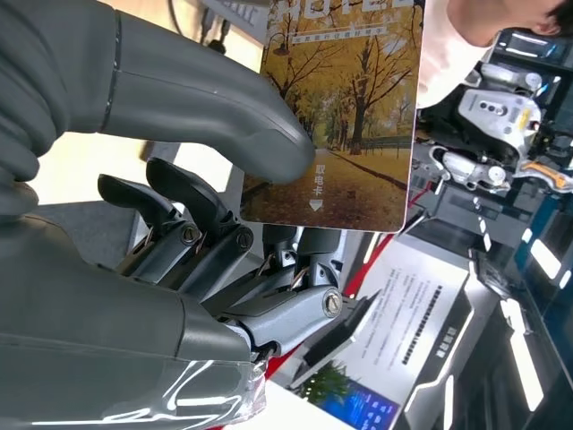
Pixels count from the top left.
- farther from camera (point <450, 273> vs point <520, 79>): point <450, 273>
- farther from camera (point <323, 348> vs point <473, 177>): point <473, 177>
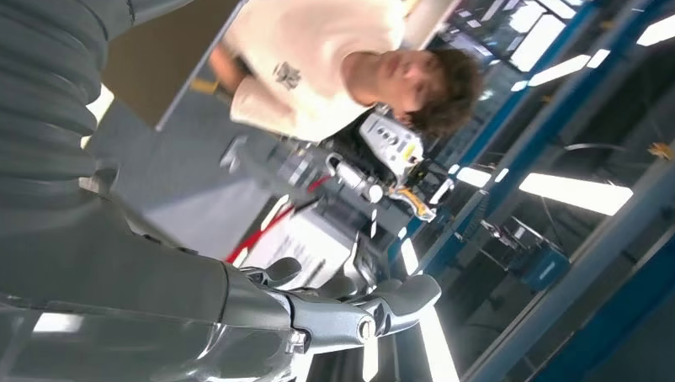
- farther from camera (point <645, 203> vs point <630, 294>): point <645, 203>
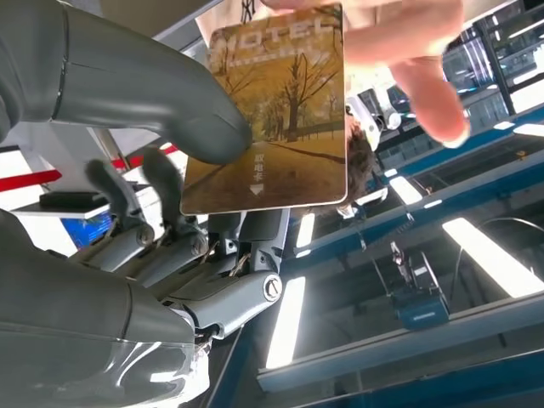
- farther from camera (point <495, 187> vs point <543, 371>): point <495, 187>
